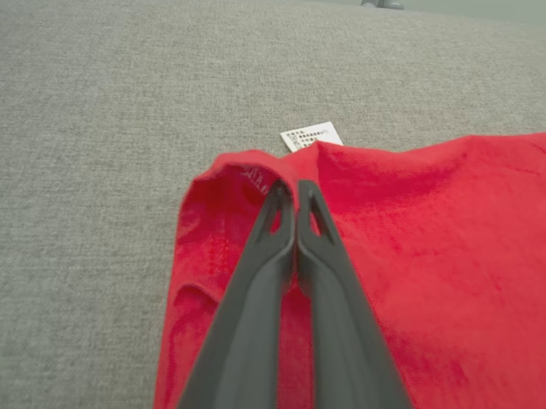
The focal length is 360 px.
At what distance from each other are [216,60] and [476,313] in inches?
6.55

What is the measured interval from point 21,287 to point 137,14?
0.602 feet

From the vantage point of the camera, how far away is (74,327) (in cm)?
10.3

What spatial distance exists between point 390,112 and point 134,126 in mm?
121

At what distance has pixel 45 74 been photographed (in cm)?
16.7

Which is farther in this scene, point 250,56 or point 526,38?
point 526,38

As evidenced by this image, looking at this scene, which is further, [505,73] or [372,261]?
[505,73]

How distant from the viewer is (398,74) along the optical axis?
193mm

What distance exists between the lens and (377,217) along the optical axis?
0.135 metres

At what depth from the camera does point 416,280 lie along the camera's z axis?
0.120 metres

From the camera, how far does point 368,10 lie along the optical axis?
0.270 meters

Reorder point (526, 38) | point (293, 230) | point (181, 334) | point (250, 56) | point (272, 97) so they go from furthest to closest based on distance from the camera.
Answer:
point (526, 38) > point (250, 56) > point (272, 97) > point (181, 334) > point (293, 230)

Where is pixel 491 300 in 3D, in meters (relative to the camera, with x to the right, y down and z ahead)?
(0.073, 0.032, 0.118)

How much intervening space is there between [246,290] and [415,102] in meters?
0.152

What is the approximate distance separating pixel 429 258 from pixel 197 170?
9.2cm

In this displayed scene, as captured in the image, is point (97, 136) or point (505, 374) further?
point (97, 136)

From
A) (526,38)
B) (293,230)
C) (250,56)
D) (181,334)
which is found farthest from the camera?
(526,38)

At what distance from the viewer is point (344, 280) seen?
0.232 ft

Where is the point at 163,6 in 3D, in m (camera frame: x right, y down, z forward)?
(-0.075, -0.135, 0.228)

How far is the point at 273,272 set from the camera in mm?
75

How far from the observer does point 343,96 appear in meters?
0.176

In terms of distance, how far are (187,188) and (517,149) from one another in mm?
148

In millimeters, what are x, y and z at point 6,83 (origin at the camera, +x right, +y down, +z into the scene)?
(-125, -57, 161)
